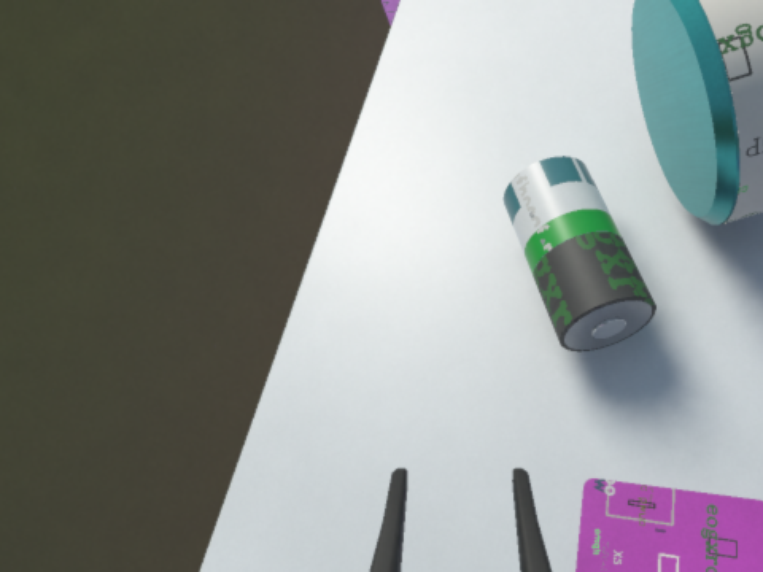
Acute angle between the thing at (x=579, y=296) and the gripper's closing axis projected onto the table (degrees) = 75
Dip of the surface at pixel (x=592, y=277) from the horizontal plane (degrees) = 2
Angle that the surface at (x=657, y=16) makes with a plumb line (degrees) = 0
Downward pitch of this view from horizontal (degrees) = 56
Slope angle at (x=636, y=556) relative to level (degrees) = 0
